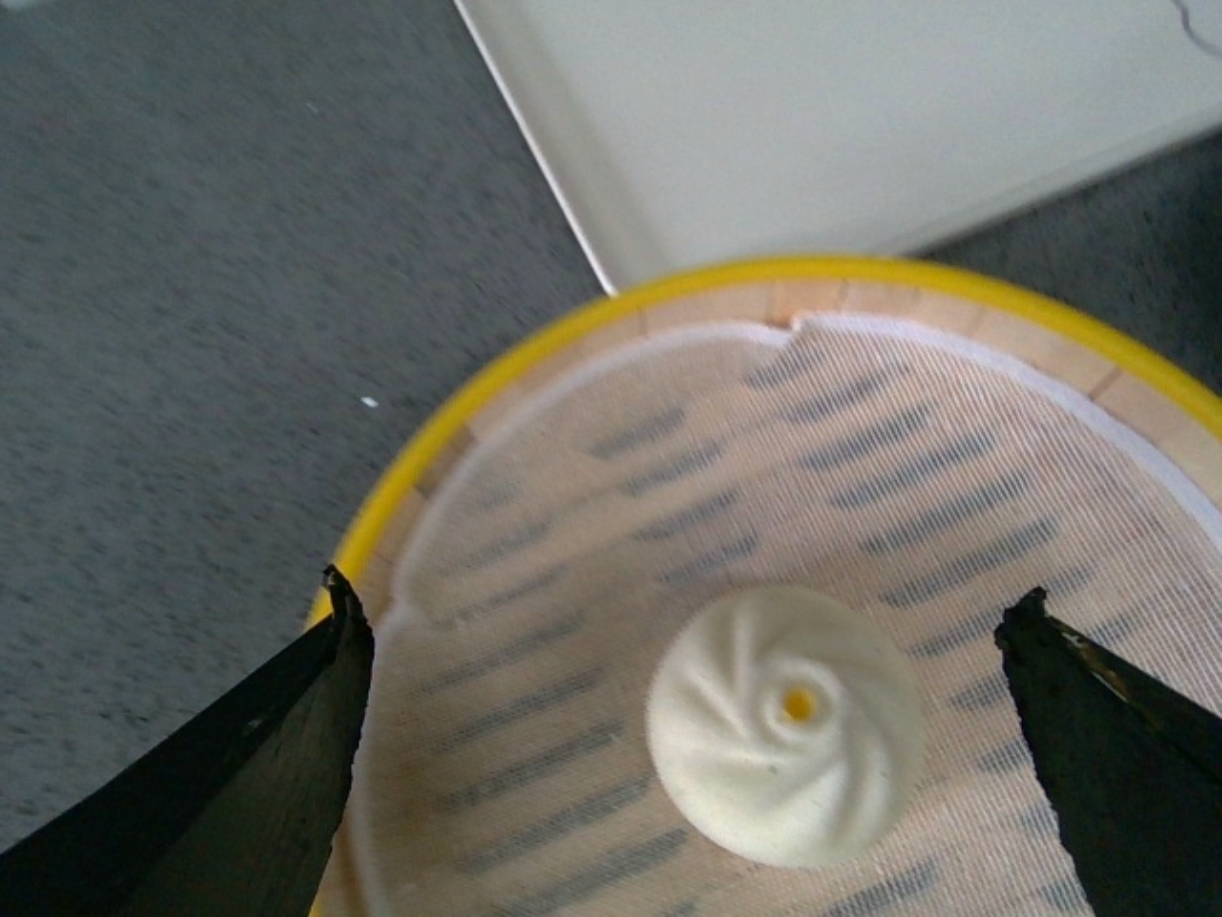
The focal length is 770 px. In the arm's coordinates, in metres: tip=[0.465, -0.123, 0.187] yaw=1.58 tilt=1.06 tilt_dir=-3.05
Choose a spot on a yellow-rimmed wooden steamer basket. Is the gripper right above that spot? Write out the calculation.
Yellow-rimmed wooden steamer basket: at (923, 444)
Where the gripper would land: (691, 726)
Gap right in the image ~ 0.063 m
Gap up in the image ~ 0.074 m
Image right, in the arm's axes = (cos(yaw), sin(yaw)) = (cos(1.58), sin(1.58)) = (-0.009, 1.000)
Image up, in the arm's axes = (-sin(yaw), cos(yaw)) = (-1.000, -0.009)
Move = gap right * image right + gap up * image up = 0.063 * (-0.009, 1.000) + 0.074 * (-1.000, -0.009) = (-0.075, 0.062) m
New position = tip + move = (0.465, -0.123) + (-0.075, 0.062) = (0.390, -0.061) m
Length of the move = sqrt((-0.075)**2 + 0.062**2) = 0.097 m
Lined up (within 0.02 m)? 0.097 >= 0.02, so no
